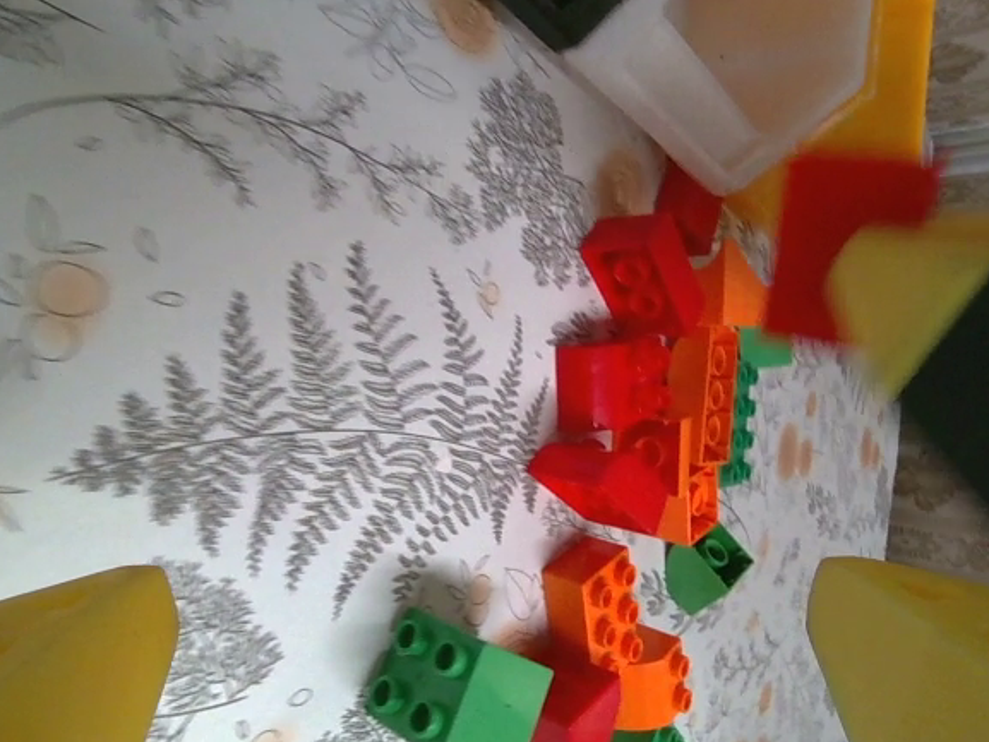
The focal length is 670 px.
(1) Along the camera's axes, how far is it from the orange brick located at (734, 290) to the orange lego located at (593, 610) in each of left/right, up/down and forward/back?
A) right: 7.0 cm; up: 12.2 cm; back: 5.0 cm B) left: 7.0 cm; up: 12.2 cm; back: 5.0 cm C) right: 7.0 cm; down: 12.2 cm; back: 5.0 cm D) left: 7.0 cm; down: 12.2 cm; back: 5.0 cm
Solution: D
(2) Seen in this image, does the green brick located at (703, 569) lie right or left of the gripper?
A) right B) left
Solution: A
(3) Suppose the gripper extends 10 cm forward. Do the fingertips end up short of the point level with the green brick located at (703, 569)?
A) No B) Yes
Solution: B
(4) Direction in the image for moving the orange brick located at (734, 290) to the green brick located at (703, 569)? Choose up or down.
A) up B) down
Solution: B
